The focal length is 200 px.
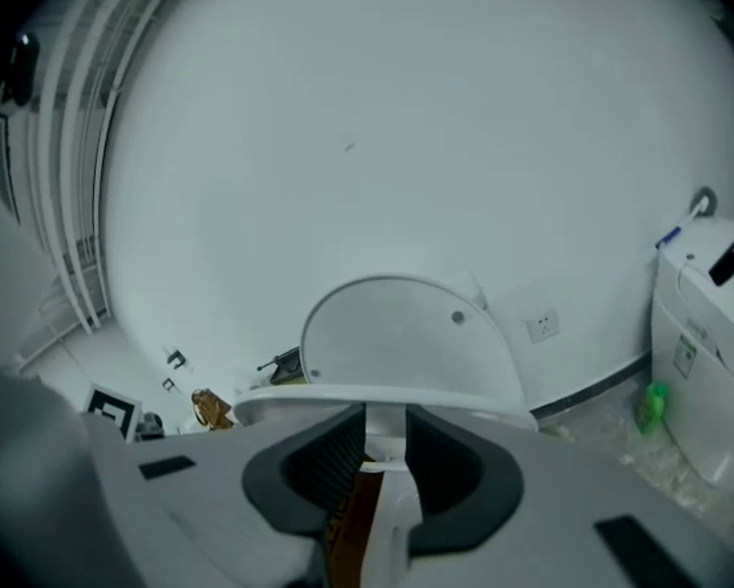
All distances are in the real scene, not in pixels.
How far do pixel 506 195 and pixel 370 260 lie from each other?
0.332 metres

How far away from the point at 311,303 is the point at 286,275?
0.360 ft

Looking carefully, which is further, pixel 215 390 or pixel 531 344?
pixel 215 390

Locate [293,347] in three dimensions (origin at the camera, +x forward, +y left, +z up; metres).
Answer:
(0.690, 0.264, -0.188)

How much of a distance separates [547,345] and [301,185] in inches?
30.44

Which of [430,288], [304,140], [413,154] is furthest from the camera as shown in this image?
[304,140]

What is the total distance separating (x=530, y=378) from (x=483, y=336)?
18.82 inches

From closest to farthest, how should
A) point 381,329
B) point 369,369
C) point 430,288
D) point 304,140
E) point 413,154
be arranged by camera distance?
1. point 430,288
2. point 381,329
3. point 369,369
4. point 413,154
5. point 304,140

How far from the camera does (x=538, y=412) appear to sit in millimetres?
505

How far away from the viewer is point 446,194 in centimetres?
37.1

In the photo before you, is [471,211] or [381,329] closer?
[381,329]

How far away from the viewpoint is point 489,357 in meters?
0.229

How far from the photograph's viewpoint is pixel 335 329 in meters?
0.305

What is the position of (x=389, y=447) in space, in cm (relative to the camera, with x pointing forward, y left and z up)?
(36.8, -4.4, -33.7)

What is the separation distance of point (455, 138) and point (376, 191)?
0.649 ft

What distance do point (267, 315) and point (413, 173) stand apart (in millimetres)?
614

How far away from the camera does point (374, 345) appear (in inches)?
11.32

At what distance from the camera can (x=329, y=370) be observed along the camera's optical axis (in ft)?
1.111

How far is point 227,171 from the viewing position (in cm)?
48.4

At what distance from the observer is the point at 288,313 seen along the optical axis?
62.8cm

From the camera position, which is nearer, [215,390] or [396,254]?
[396,254]

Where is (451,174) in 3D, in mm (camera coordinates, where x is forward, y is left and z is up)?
(353, -167, 244)

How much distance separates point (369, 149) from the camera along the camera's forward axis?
1.237 ft
